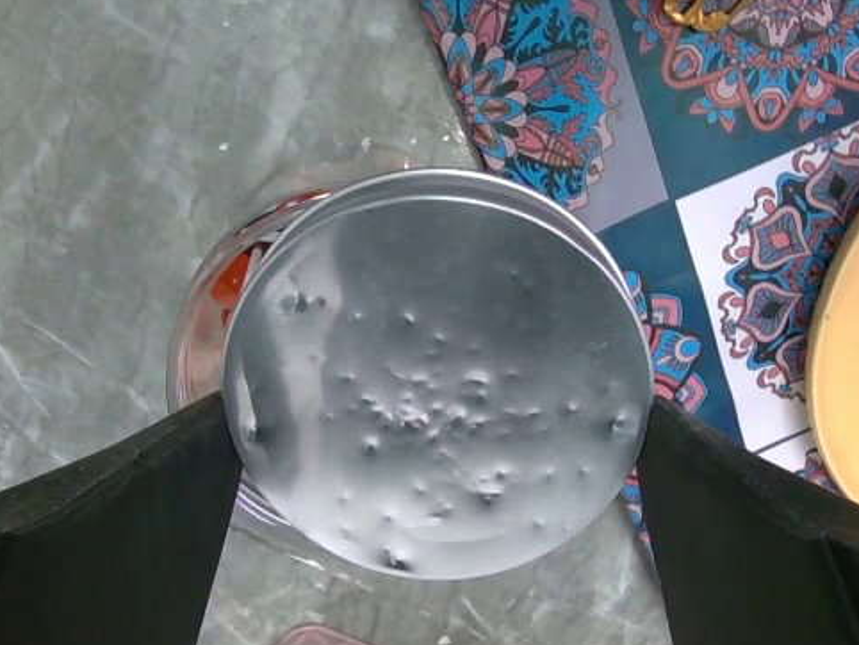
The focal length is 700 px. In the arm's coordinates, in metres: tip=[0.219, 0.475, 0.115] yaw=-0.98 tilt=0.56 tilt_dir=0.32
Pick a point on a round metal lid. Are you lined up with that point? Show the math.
Round metal lid: at (437, 385)
Spot straight below the gripper: (436, 411)
Offset right in the picture ~ -0.001 m
Offset up in the picture ~ 0.011 m
Picture right, in the arm's axes = (cos(yaw), sin(yaw)) = (cos(-0.98), sin(-0.98)) = (0.557, -0.830)
Picture up, in the arm's axes = (-sin(yaw), cos(yaw)) = (0.830, 0.557)
Move = offset right * picture right + offset up * picture up = -0.001 * (0.557, -0.830) + 0.011 * (0.830, 0.557) = (0.009, 0.007) m
Target = tip + move = (0.219, 0.475) + (0.009, 0.007) = (0.228, 0.482) m
Distance to move = sqrt(0.009**2 + 0.007**2) = 0.011 m
Lined up (within 0.02 m)? 0.011 < 0.02, so yes
